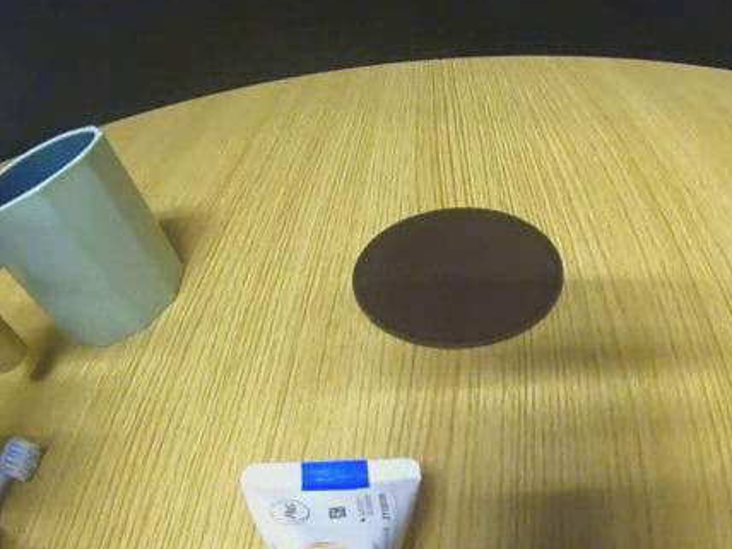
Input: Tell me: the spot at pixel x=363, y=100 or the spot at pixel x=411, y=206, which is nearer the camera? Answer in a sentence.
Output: The spot at pixel x=411, y=206 is nearer the lens.
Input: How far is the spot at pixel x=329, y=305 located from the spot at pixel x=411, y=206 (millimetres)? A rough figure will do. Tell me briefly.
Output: Roughly 84 millimeters in a straight line.
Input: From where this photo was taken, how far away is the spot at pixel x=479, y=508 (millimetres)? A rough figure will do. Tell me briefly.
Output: Estimated at 151 millimeters.
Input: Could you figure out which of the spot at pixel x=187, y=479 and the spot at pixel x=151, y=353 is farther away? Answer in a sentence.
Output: The spot at pixel x=151, y=353 is further away.
